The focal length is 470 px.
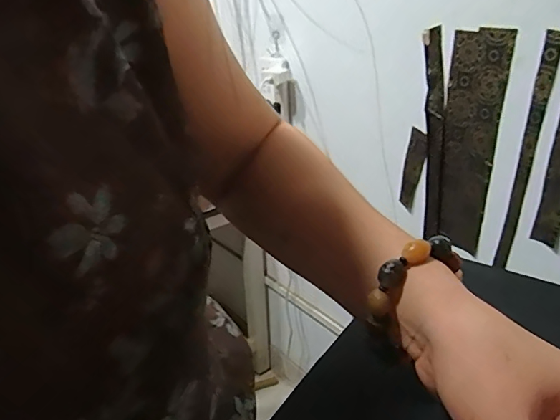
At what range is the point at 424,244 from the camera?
24.4 centimetres

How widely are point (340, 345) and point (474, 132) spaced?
0.657m

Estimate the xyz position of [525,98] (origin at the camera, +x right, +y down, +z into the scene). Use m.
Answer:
(0.401, -0.181, 0.731)

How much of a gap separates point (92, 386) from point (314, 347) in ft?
4.250

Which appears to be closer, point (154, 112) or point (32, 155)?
point (32, 155)

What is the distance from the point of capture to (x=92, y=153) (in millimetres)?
199

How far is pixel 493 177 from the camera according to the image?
809 millimetres

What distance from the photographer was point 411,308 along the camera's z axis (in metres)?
0.234

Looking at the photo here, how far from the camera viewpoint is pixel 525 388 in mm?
178

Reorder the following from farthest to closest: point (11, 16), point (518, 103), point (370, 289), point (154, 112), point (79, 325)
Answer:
point (518, 103) → point (370, 289) → point (154, 112) → point (79, 325) → point (11, 16)

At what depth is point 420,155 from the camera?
931mm

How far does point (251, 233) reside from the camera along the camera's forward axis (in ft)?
1.211

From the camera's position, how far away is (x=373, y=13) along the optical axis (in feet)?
3.095

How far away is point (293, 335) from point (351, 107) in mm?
778

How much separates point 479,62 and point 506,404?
0.728 meters

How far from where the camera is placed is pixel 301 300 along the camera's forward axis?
4.661 ft

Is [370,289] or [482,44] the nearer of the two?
[370,289]

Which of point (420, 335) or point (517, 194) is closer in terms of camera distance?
point (420, 335)

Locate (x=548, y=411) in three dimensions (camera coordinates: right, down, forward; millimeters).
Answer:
(116, 87, 182)

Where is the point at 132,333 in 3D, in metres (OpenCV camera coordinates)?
(-0.066, 0.057, 0.219)

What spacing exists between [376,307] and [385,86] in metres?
0.795

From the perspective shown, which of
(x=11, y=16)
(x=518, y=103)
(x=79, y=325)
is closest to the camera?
(x=11, y=16)

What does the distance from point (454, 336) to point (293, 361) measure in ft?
4.378
